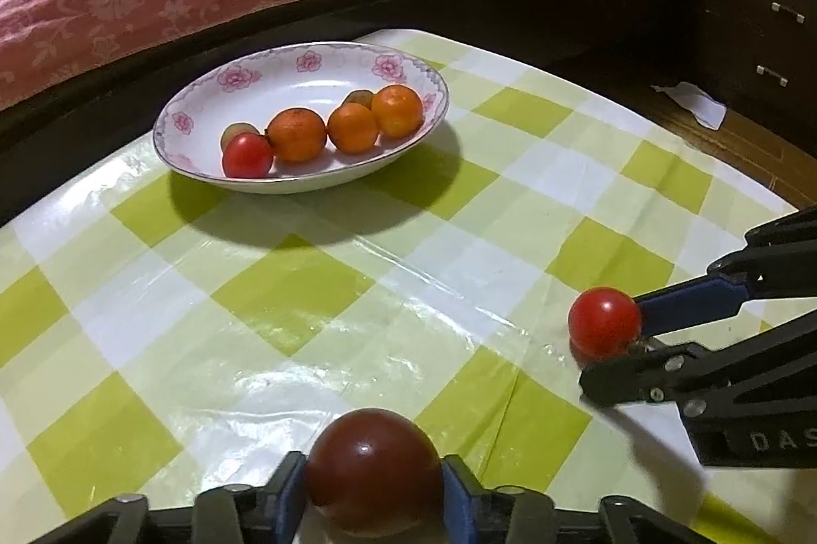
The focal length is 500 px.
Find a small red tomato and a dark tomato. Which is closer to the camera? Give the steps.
Small red tomato: at (603, 317), depth ~ 17.7 cm
Dark tomato: at (373, 474), depth ~ 12.6 cm
Depths: 12.6 < 17.7
Answer: dark tomato
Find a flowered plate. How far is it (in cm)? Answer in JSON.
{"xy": [314, 76], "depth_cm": 32.8}
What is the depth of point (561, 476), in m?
0.16
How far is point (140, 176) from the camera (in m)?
0.28
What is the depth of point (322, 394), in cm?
19.0
